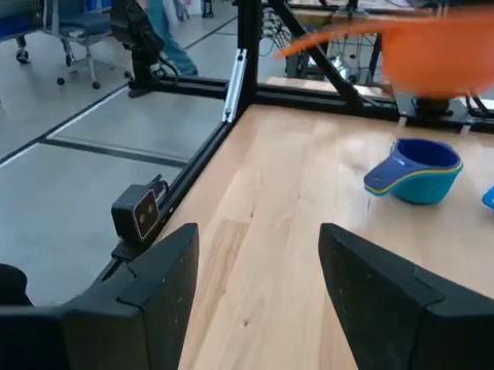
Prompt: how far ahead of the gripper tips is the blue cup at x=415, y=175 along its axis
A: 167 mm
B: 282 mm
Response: B

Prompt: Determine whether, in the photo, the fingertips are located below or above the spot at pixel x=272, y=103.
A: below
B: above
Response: A

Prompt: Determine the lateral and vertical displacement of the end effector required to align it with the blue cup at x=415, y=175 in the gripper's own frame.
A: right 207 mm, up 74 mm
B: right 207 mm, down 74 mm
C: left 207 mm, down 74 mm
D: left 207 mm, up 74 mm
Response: B

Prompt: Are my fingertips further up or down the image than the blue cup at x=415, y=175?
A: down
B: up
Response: A

